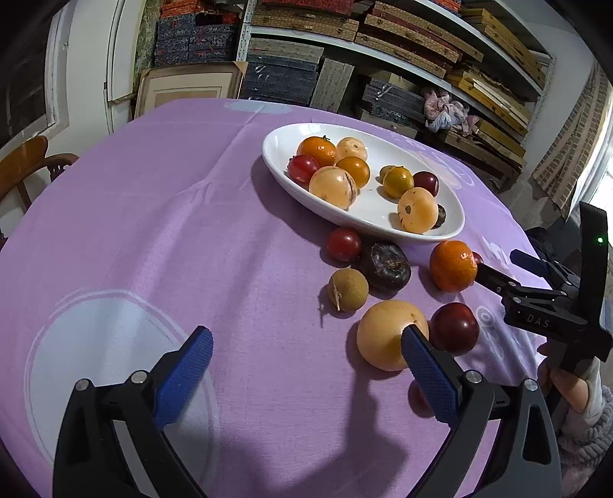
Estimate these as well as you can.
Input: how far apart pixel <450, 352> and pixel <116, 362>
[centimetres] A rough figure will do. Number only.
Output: 22
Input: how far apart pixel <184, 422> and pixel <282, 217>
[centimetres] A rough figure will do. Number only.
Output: 18
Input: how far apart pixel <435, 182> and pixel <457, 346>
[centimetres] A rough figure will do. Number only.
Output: 22
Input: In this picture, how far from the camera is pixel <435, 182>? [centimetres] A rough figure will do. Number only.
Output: 26
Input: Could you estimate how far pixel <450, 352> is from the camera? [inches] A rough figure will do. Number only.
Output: 5
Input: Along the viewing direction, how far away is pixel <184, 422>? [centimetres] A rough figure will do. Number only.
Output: 9
